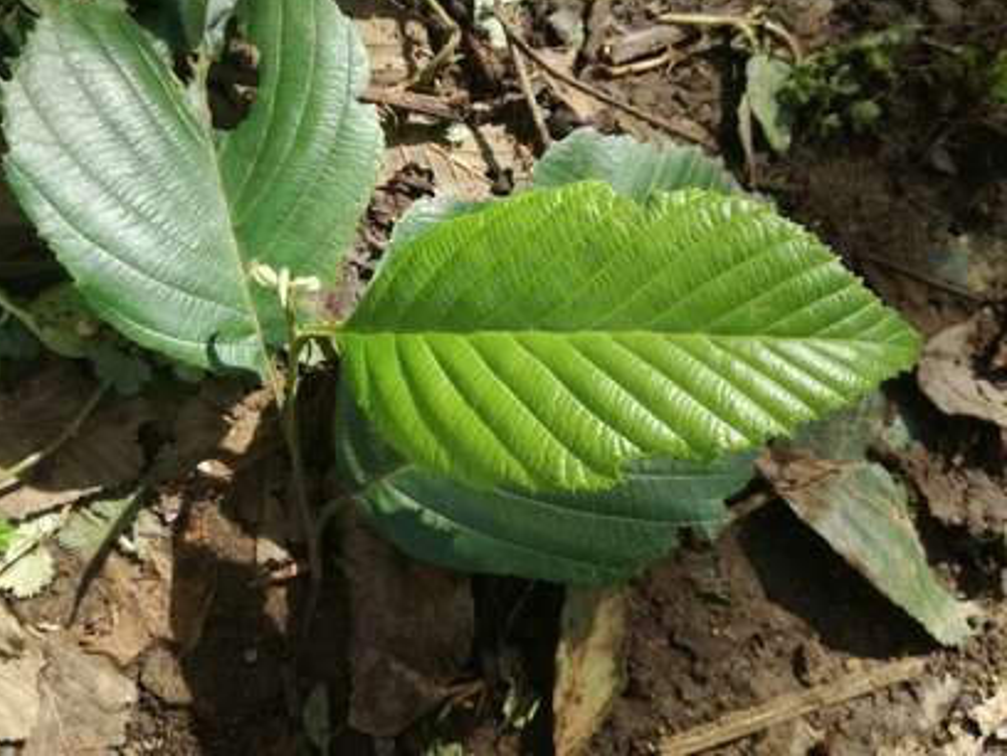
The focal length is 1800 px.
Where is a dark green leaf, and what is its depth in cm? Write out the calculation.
Pixel: (176, 176)
Opposite edges: (28, 211), (373, 122)
Size in pixels = √((373 - 28)² + (211 - 122)²) = 356 px
True size ≈ 8.0 cm
Distance = focal length · true size / size in pixels = 1800 · 8.0 / 356 = 40.4 cm
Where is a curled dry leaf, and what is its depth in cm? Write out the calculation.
Pixel: (870, 532)
Opposite edges: (786, 450), (968, 633)
Size in pixels = √((968 - 786)² + (633 - 450)²) = 258 px
True size ≈ 6.6 cm
Distance = focal length · true size / size in pixels = 1800 · 6.6 / 258 = 46.0 cm
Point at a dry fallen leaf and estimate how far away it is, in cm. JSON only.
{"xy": [23, 433], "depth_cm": 42.3}
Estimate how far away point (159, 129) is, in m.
0.407
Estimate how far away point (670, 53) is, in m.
0.503
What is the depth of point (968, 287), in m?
0.494
